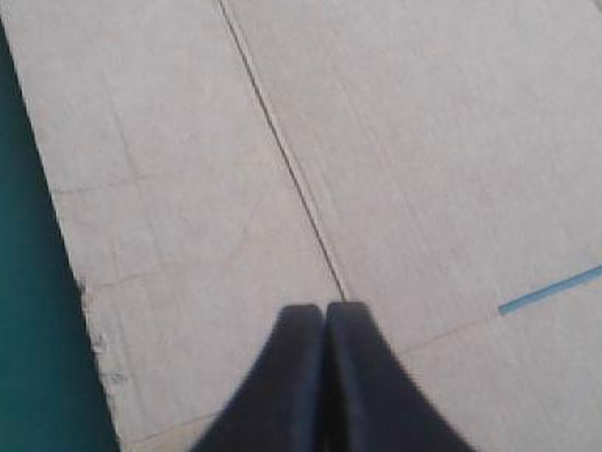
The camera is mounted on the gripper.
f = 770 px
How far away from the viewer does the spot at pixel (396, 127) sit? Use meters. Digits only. 0.345
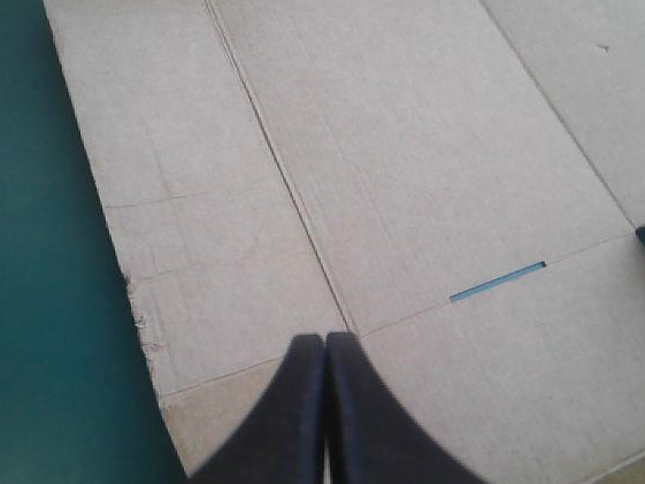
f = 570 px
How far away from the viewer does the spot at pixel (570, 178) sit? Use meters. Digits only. 0.338
